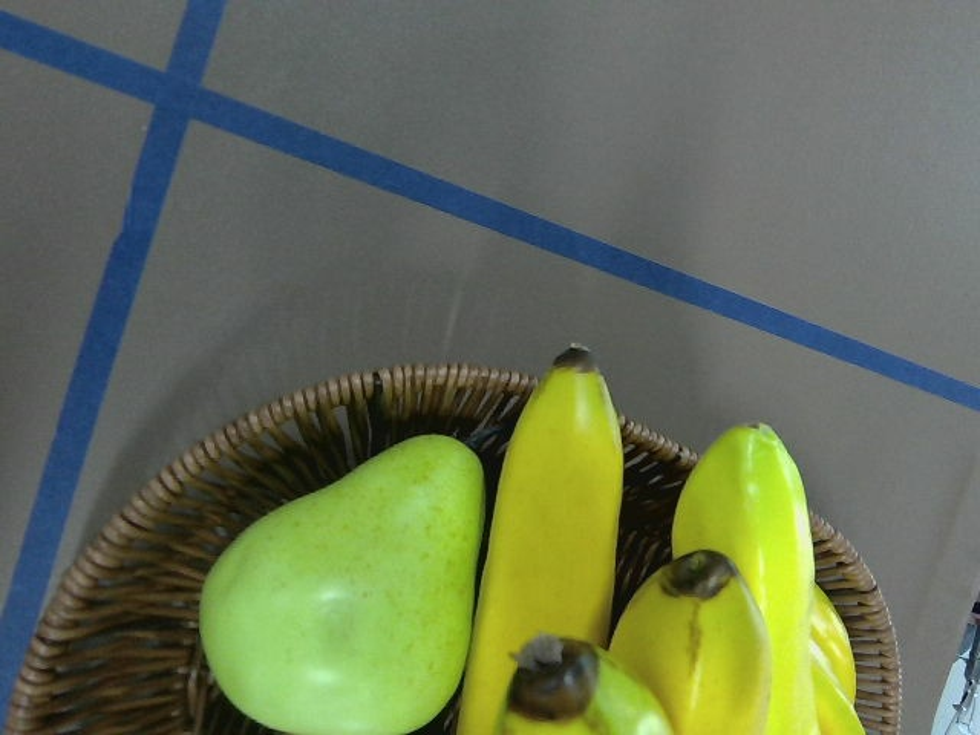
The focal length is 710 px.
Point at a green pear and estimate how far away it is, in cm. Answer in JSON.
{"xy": [339, 601], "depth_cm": 17.6}
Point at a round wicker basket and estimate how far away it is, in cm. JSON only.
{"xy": [114, 665], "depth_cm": 20.6}
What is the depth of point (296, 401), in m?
0.195
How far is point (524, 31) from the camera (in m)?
0.242
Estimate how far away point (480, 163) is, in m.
0.244
